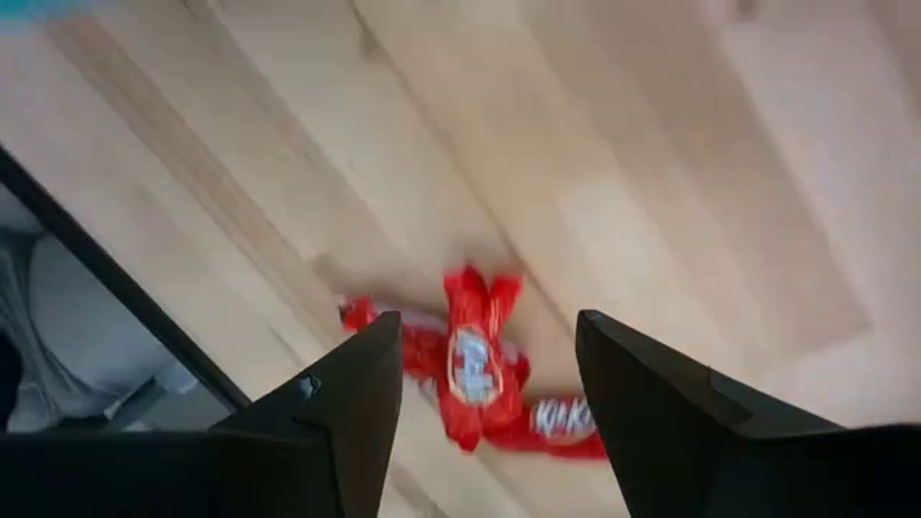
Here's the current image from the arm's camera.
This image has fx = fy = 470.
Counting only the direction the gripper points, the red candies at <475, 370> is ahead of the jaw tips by 0.06 metres.
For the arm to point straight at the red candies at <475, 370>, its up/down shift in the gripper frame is 0.05 metres down.
